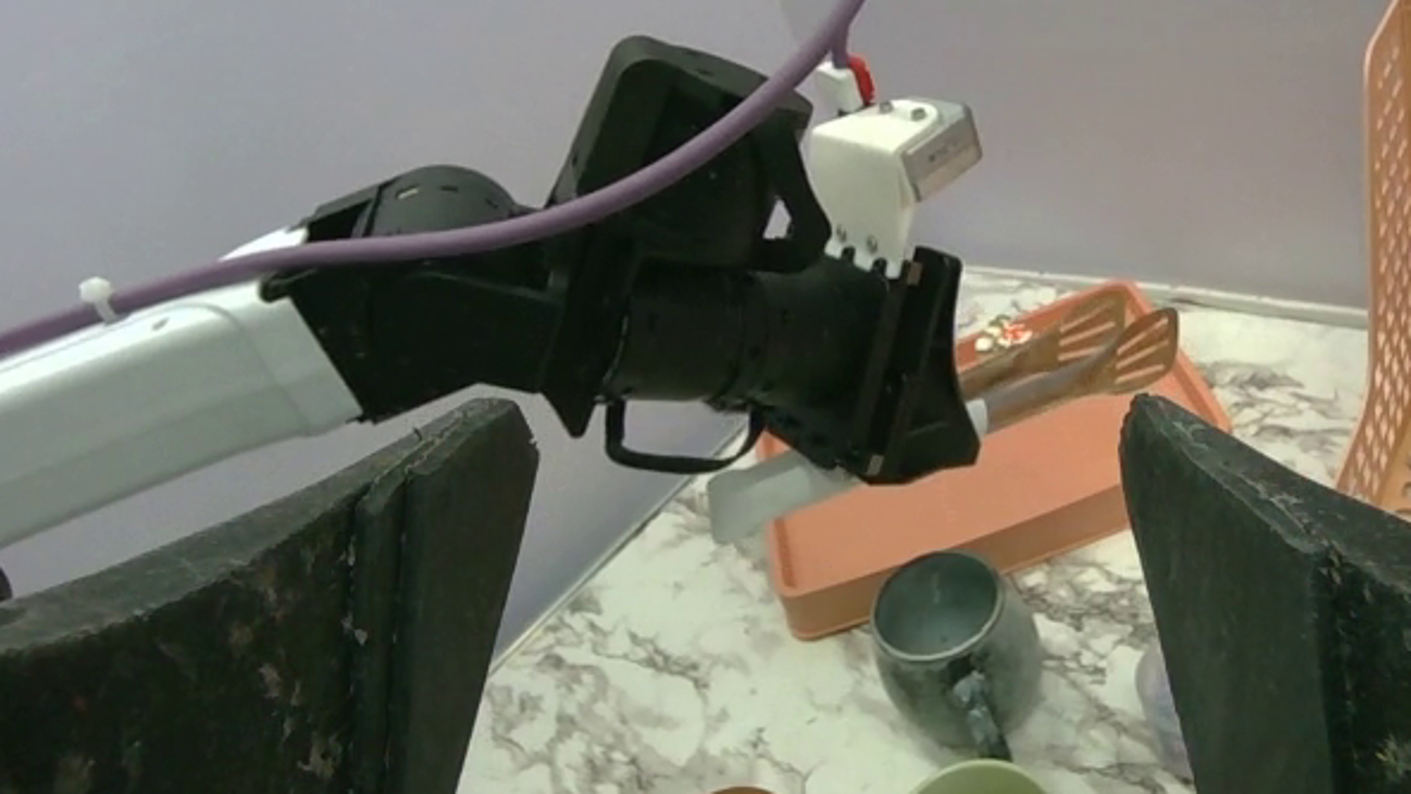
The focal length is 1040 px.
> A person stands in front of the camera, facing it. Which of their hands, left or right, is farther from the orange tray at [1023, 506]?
Right
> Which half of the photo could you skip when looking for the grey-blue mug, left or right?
Left
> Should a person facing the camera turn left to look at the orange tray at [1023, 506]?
Yes
